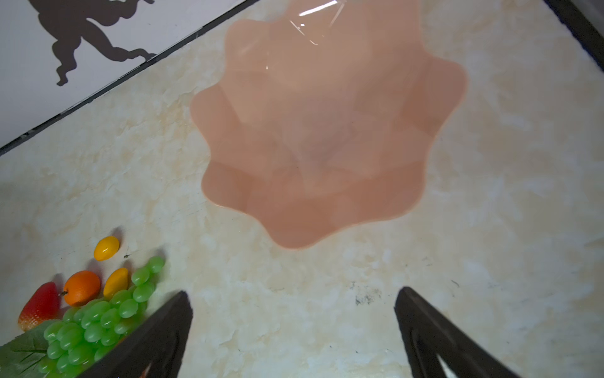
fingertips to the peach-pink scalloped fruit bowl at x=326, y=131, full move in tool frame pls 3.7 centimeters to the right, 2.4 centimeters up and 19.9 centimeters forward.
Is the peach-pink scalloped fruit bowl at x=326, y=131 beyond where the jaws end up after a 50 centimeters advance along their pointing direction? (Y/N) N.
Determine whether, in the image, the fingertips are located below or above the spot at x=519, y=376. Above.
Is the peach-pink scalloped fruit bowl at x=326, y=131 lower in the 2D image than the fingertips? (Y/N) N.
